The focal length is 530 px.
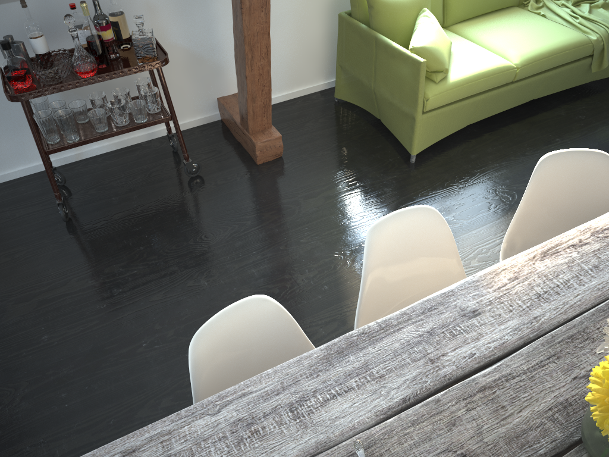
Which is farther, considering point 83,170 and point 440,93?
point 83,170

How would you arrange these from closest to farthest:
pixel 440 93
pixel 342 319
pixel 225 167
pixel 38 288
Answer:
pixel 342 319
pixel 38 288
pixel 440 93
pixel 225 167

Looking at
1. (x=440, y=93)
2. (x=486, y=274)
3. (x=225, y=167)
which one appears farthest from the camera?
(x=225, y=167)

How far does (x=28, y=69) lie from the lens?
8.06ft

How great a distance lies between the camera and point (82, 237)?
2728mm

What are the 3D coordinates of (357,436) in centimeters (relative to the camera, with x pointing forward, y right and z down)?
(108, 11, 42)

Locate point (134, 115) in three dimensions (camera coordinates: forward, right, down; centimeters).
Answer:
(274, -88, -58)

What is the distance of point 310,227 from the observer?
2.72m

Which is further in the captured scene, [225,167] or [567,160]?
[225,167]

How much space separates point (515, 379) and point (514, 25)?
2.90 metres

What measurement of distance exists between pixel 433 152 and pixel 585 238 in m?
1.77

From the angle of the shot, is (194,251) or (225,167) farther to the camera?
(225,167)

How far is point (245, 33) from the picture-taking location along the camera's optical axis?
8.62ft

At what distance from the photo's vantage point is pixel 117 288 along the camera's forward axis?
246 centimetres

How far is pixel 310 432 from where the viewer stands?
1087 mm

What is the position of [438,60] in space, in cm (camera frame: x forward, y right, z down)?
(287, 73, -92)

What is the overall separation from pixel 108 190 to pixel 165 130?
613 millimetres

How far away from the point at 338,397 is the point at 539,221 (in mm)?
1115

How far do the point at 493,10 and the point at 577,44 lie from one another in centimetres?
63

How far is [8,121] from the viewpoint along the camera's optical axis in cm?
294

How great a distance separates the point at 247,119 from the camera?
3.05 metres

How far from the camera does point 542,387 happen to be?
3.74 feet

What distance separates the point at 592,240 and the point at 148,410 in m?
1.62
